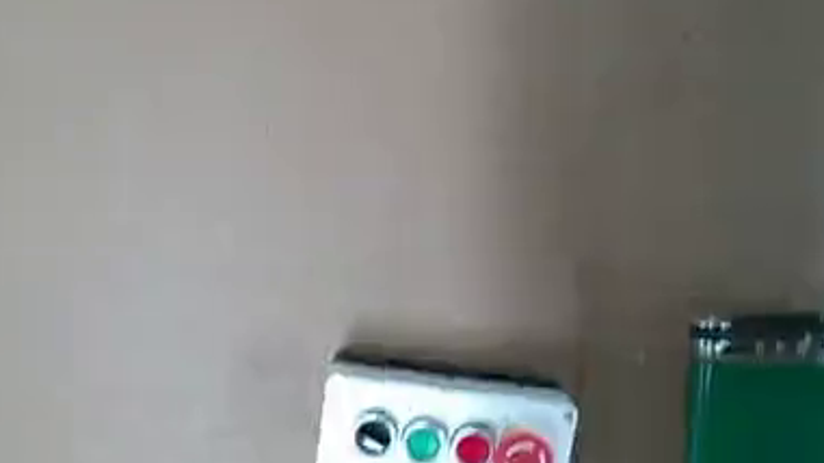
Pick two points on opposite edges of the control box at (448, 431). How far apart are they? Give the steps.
Physical size ≈ 17.1 cm
Edges: (323, 416), (574, 448)
Apparent size = √((574 - 323)² + (448 - 416)²) = 253 px
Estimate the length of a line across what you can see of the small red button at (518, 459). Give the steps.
Physical size ≈ 3.7 cm
Edges: (496, 459), (552, 459)
Apparent size = 552 - 496 = 56 px
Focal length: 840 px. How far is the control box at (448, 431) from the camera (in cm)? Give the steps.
Distance from the camera = focal length · physical size / apparent size = 840 · 17.1 / 253 = 56.8 cm
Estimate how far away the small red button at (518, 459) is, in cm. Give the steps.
Distance from the camera = focal length · physical size / apparent size = 840 · 3.7 / 56 = 55.5 cm
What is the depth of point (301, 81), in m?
0.596
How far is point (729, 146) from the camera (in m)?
0.603
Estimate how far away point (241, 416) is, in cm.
63.1
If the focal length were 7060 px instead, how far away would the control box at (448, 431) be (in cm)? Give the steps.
Distance from the camera = focal length · physical size / apparent size = 7060 · 17.1 / 253 = 477.2 cm
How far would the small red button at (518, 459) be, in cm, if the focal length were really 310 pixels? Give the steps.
Distance from the camera = focal length · physical size / apparent size = 310 · 3.7 / 56 = 20.5 cm
